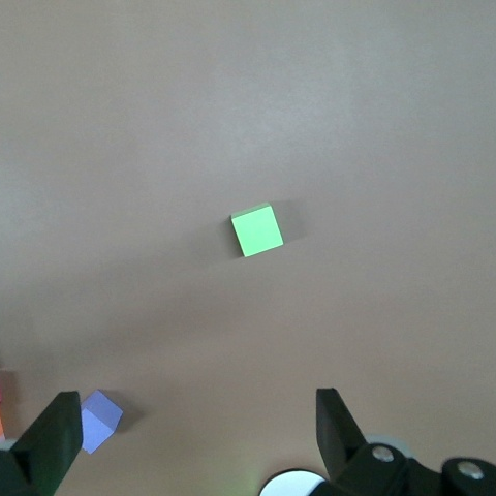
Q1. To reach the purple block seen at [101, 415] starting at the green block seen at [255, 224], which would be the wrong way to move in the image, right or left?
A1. right

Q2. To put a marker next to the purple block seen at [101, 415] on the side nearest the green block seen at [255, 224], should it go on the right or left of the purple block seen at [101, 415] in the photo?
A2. right

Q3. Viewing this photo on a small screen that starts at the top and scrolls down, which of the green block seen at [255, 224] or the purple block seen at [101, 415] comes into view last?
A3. the purple block

